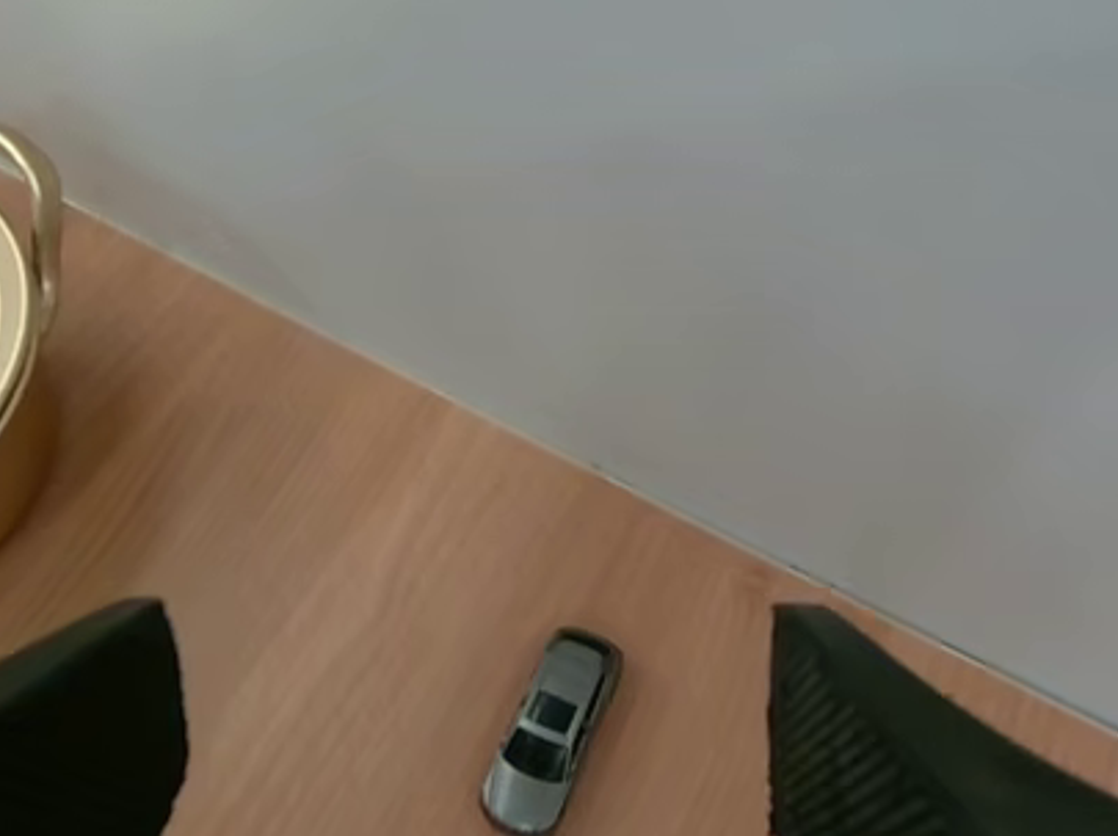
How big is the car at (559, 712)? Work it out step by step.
Physical span: about 6.5 cm
Opposite edges: (509, 832), (592, 636)
Span in pixels = sqrt((592 - 509)^2 + (832 - 636)^2) = 213 px
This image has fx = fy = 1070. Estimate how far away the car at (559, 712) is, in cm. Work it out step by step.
Distance from the camera = focal length * physical span / span in pixels = 1070 * 6.5 / 213 = 32.7 cm
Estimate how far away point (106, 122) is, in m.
0.389
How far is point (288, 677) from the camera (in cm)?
36.3
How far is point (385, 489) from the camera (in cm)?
40.1
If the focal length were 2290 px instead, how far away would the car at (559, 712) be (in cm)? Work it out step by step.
Distance from the camera = focal length * physical span / span in pixels = 2290 * 6.5 / 213 = 69.9 cm
